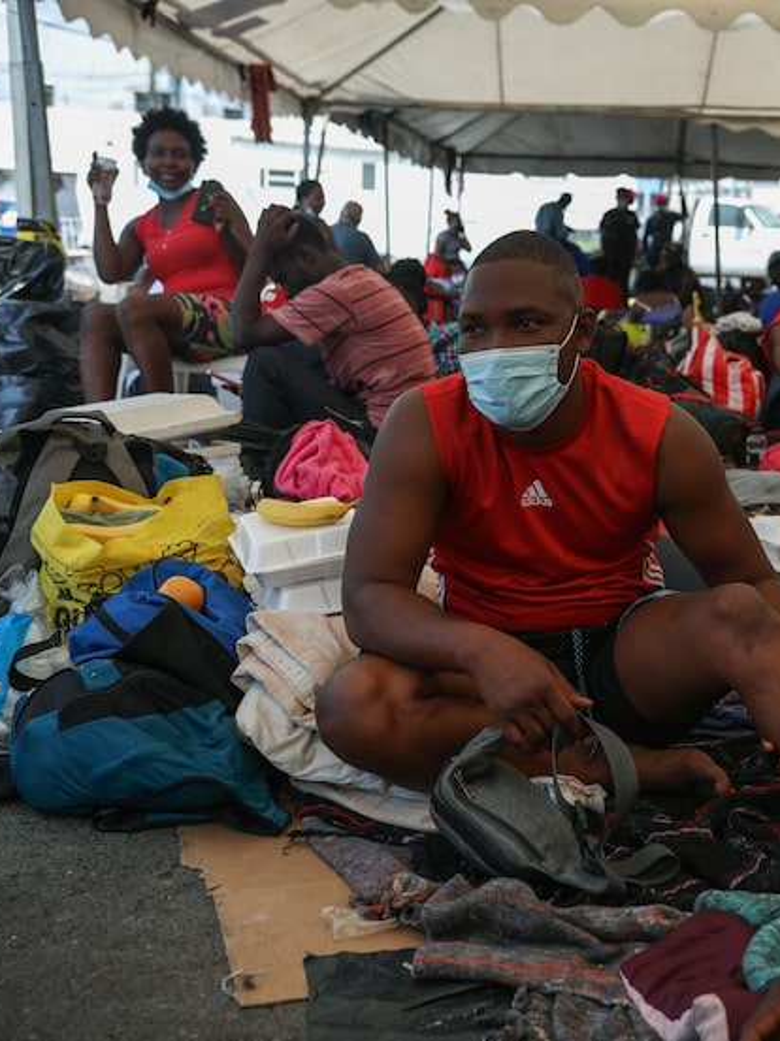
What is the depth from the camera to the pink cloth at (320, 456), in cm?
446.9
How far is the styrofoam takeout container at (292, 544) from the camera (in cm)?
349.8
